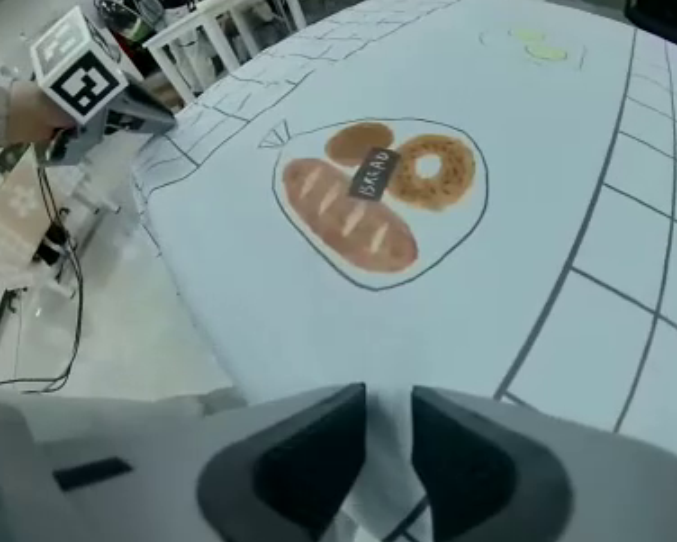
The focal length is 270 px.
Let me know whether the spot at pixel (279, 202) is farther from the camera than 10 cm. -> yes
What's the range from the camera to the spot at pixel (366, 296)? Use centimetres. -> around 12.6 cm
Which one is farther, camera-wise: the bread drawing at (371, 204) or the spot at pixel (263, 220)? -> the spot at pixel (263, 220)
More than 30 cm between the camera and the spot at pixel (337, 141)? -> no
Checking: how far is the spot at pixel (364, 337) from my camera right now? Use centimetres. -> around 11.8 cm
